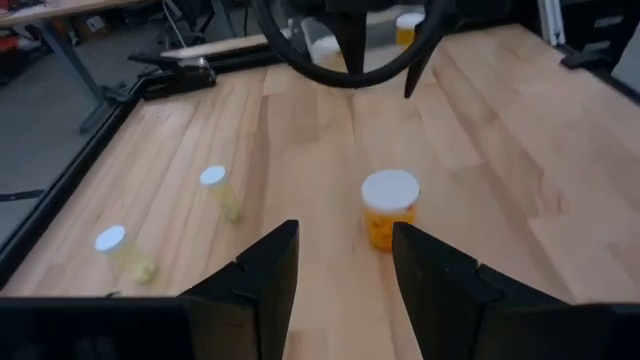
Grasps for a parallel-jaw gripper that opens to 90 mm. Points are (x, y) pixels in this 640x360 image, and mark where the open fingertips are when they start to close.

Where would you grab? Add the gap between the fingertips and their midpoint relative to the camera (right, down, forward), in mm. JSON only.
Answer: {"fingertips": [[202, 207], [244, 185]], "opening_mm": 47, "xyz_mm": [-101, 13, 335]}

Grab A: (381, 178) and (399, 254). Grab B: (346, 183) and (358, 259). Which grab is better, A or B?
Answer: A

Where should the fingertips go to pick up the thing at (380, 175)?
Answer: [[352, 212], [431, 212]]

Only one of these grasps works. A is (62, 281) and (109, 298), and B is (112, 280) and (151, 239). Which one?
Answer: B

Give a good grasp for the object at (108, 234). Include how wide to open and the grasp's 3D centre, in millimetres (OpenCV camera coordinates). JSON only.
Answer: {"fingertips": [[105, 276], [151, 239]], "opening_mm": 47, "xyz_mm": [-176, 68, 295]}

